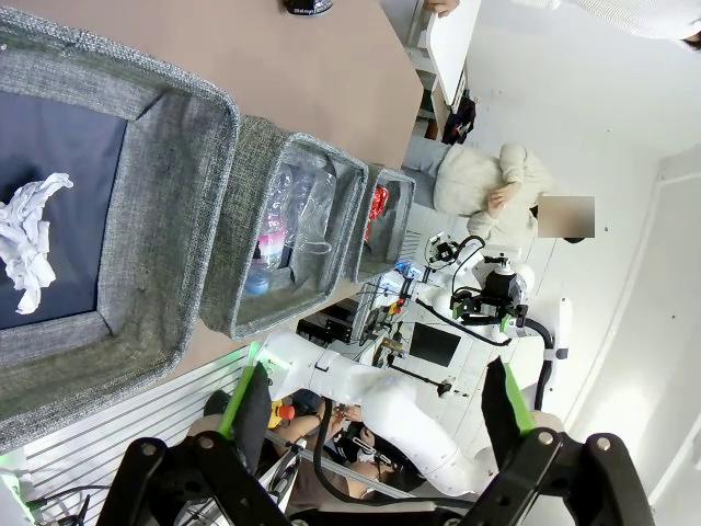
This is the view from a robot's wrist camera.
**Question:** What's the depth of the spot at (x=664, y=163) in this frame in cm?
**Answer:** 284

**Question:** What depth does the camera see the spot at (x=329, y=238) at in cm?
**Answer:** 63

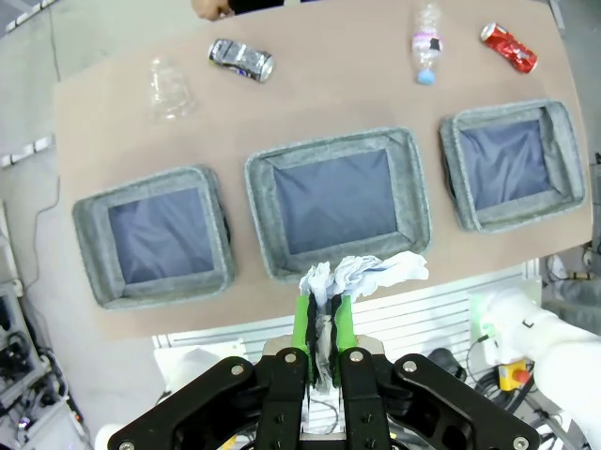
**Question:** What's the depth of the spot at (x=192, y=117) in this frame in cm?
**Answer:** 60

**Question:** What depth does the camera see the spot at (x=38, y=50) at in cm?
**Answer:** 136

